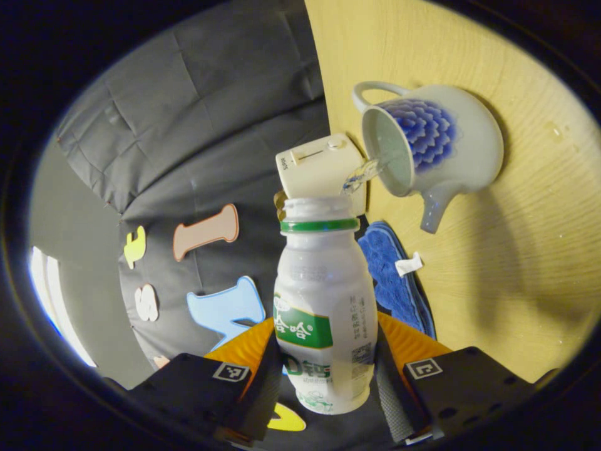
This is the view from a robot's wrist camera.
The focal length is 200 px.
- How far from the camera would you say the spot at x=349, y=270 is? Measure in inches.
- 3 in from the camera.
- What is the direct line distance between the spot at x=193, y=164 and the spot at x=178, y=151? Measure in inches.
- It's about 4 in.
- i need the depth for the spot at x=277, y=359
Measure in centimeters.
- Depth: 9 cm.
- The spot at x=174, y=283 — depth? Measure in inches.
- Roughly 25 in.
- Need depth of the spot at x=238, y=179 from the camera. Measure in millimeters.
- 718 mm from the camera.
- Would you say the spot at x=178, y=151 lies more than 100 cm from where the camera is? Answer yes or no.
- no
